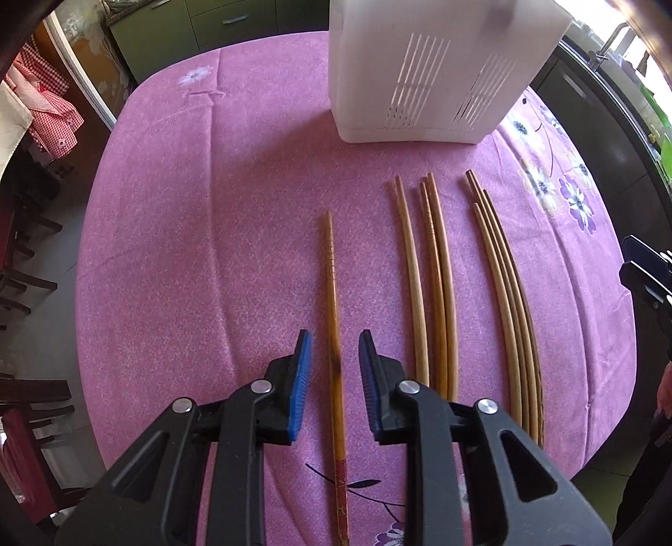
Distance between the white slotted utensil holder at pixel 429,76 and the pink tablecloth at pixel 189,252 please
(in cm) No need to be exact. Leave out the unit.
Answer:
18
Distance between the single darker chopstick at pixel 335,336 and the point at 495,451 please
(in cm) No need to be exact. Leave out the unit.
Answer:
10
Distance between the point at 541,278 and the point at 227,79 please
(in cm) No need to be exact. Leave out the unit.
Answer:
34
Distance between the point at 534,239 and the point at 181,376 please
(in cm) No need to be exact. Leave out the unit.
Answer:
27
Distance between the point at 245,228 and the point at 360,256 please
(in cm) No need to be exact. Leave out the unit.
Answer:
7
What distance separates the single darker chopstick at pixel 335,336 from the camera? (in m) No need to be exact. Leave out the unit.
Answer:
0.14
